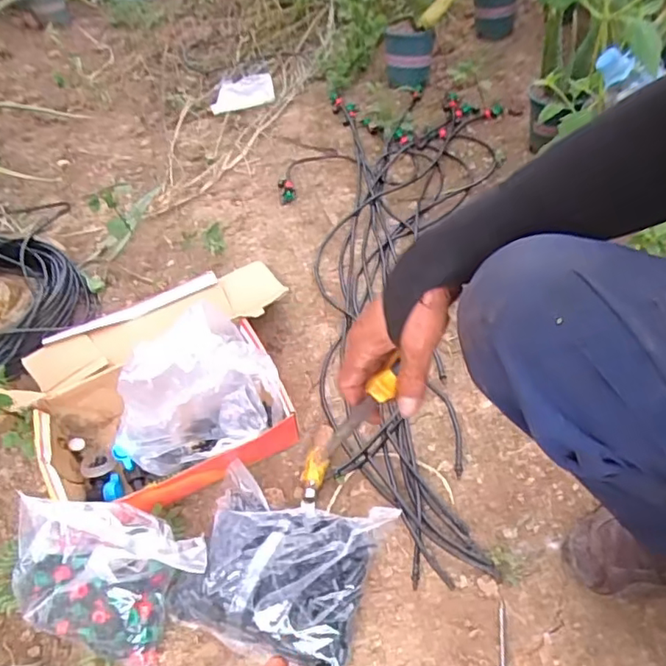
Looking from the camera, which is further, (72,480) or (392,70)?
(392,70)

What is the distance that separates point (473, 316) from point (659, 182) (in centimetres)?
17.3

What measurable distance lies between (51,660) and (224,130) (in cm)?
115.0

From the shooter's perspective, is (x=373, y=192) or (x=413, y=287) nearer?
(x=413, y=287)

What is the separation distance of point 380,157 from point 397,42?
1.057 feet

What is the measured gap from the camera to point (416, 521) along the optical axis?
67.1 cm

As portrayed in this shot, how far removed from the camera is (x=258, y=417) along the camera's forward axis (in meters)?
0.737

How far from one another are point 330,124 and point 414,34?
0.278 metres

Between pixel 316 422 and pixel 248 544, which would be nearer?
pixel 248 544

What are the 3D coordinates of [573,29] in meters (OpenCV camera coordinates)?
(0.424, -0.532, 1.013)

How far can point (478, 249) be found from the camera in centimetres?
43.9

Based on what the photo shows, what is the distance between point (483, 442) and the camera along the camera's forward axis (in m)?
0.725

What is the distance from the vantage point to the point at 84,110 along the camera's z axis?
157.6cm

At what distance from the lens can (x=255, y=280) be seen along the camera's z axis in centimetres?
95.9

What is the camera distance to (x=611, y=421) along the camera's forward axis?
0.350 meters

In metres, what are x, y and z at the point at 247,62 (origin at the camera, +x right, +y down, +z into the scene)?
(-0.229, -0.731, 1.592)

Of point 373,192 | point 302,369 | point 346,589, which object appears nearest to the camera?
point 346,589

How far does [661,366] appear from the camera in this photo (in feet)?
1.116

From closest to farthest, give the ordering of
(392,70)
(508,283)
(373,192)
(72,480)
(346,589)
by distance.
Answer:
(508,283) → (346,589) → (72,480) → (373,192) → (392,70)

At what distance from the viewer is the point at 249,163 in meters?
1.252

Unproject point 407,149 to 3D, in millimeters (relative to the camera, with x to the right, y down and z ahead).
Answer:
(159, -389, 1225)

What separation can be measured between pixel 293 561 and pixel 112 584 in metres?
0.187

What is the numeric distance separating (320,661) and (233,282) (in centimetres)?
58.7
